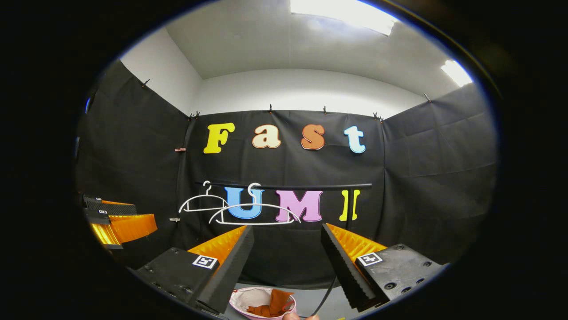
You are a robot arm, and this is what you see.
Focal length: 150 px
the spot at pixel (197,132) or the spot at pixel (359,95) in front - The spot at pixel (197,132).
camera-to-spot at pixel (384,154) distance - 104 cm.
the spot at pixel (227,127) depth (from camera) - 114 cm.
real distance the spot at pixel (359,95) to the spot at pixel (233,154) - 180 cm.
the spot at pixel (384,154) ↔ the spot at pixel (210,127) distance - 159 cm.
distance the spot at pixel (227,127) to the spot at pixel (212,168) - 42 cm.
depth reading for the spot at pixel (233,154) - 108 cm.
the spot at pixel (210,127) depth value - 113 cm.
